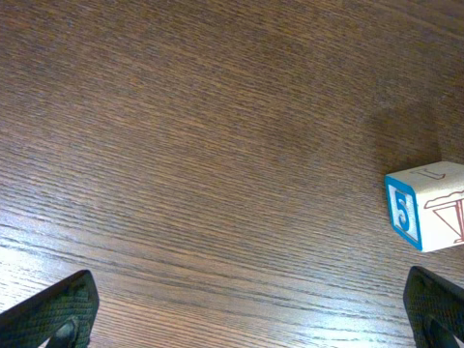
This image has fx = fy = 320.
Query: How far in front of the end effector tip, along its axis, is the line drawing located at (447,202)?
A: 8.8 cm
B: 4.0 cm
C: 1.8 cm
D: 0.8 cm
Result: B
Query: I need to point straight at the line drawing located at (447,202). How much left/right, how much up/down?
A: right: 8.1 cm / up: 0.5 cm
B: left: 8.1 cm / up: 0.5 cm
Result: A
